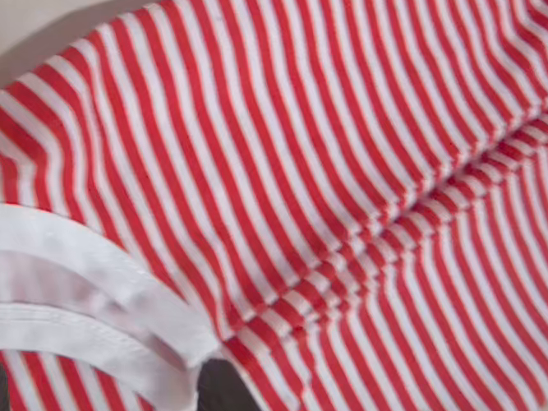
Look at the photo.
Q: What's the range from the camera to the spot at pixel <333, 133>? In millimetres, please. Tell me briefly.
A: From the viewpoint of this photo, the spot at pixel <333, 133> is 216 mm away.
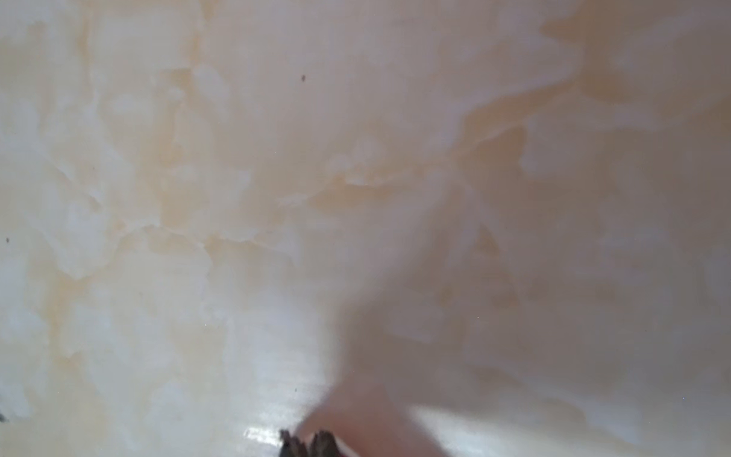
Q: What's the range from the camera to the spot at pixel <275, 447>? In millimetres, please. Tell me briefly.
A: From the viewpoint of this photo, the spot at pixel <275, 447> is 116 mm away.
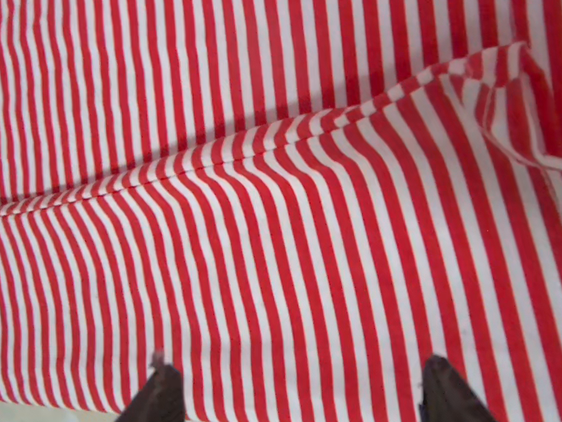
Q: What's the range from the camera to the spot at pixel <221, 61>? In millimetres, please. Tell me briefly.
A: From the viewpoint of this photo, the spot at pixel <221, 61> is 181 mm away.
